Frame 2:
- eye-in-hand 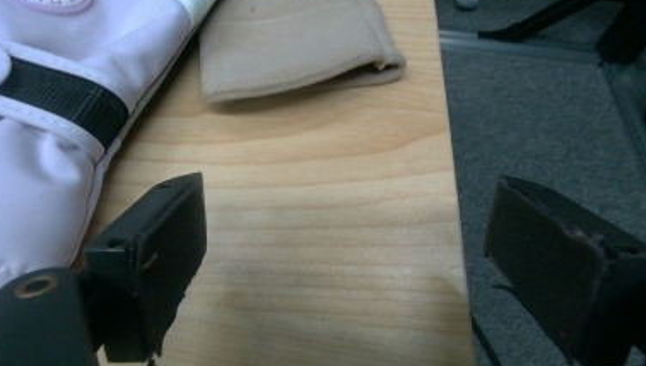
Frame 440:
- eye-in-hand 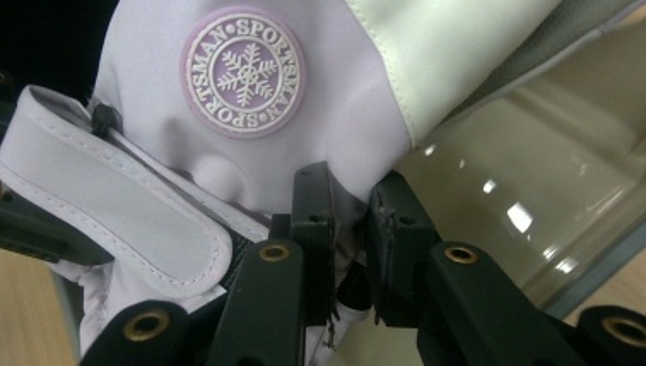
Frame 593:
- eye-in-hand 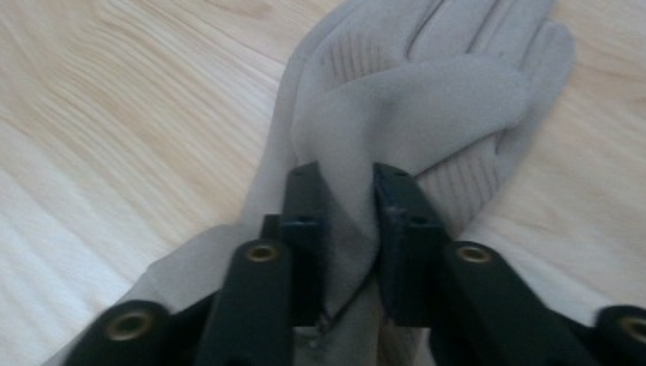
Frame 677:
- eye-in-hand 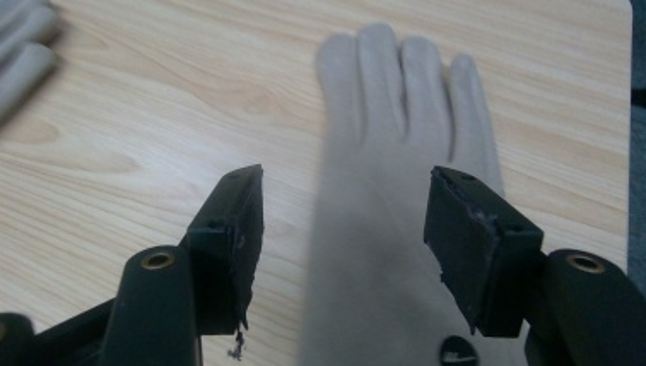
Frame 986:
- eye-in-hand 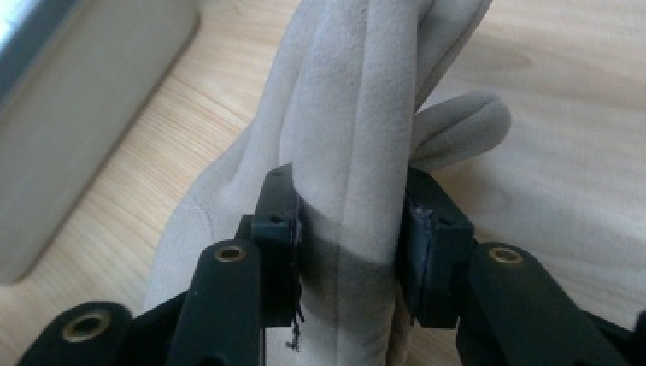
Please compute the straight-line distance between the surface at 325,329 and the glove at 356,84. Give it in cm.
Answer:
approx. 6.1 cm
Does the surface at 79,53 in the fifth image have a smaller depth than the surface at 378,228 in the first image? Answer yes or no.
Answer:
no
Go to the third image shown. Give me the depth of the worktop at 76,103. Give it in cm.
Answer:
approx. 13.0 cm
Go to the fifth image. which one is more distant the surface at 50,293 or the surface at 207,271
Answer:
the surface at 50,293
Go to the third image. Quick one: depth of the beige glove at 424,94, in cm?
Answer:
approx. 10.5 cm
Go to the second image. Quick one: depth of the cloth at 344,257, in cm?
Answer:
approx. 10.7 cm
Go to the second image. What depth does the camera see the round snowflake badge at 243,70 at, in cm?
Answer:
approx. 8.1 cm
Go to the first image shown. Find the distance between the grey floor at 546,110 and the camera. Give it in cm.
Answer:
approx. 104.3 cm
